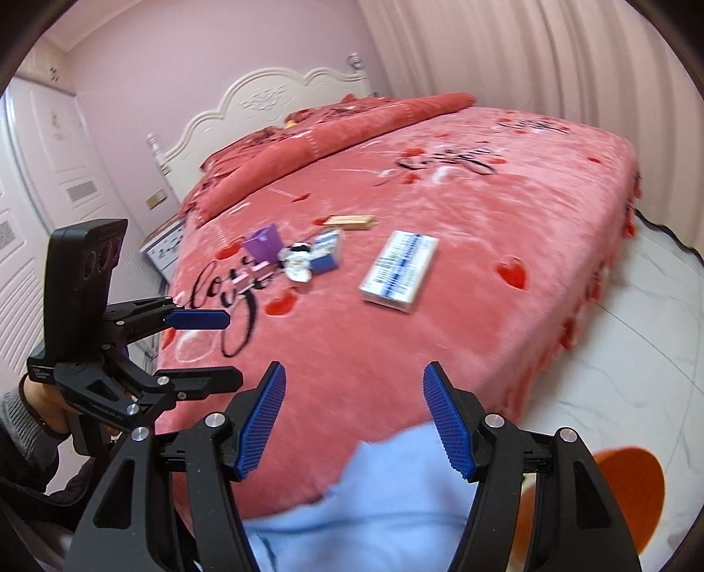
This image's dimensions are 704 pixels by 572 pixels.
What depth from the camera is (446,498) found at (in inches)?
5.53

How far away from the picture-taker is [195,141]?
1.540 m

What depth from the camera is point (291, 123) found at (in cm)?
174.3

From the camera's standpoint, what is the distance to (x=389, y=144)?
884 millimetres

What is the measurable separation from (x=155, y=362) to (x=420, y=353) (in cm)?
140.3

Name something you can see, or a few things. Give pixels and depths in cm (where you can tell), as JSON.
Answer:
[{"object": "tan flat box", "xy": [350, 221], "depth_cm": 43.7}, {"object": "orange bin", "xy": [634, 497]}, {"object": "purple cup", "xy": [263, 243], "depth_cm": 41.9}, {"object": "headboard", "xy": [264, 106], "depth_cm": 165.7}, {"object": "door", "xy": [39, 185]}]

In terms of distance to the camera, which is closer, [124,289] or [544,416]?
[544,416]

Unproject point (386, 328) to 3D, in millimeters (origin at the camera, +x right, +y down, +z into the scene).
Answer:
(37, 30, 278)

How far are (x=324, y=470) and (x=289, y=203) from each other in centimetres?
63.5

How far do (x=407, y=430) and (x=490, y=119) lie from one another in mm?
1260

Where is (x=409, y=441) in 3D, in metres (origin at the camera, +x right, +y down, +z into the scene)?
(0.050, 0.119, 0.203)

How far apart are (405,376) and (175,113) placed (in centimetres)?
226.1

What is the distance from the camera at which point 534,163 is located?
0.467 m

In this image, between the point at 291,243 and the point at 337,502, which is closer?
the point at 337,502

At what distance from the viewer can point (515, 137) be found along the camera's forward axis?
0.649 meters

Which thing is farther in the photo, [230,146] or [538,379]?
[230,146]

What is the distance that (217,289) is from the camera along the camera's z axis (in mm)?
453

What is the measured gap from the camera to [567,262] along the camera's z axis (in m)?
0.289
